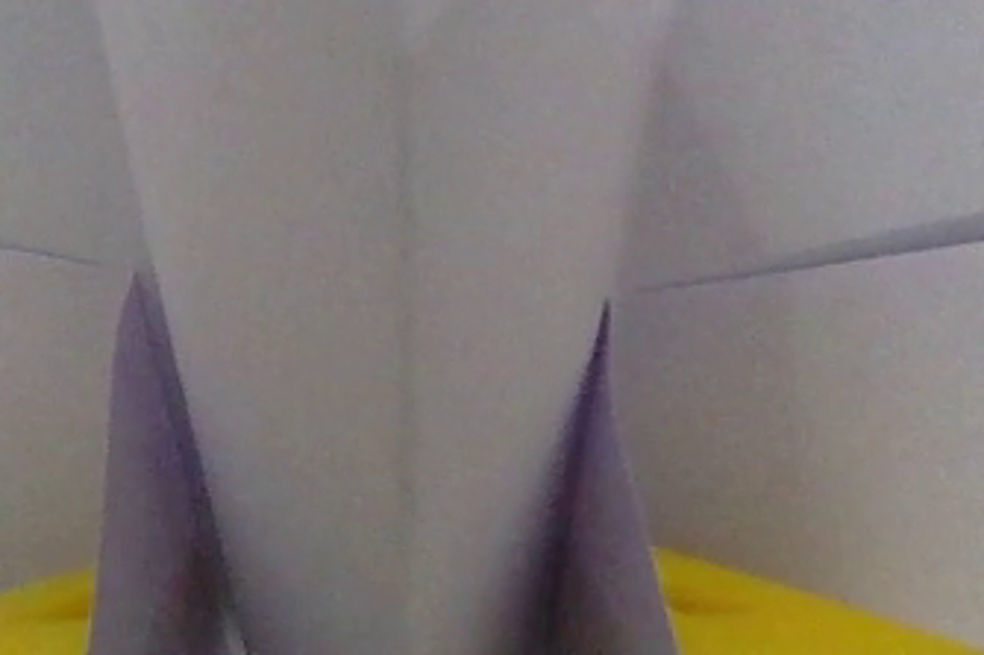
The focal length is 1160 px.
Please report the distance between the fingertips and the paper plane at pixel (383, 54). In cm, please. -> 4.5 centimetres
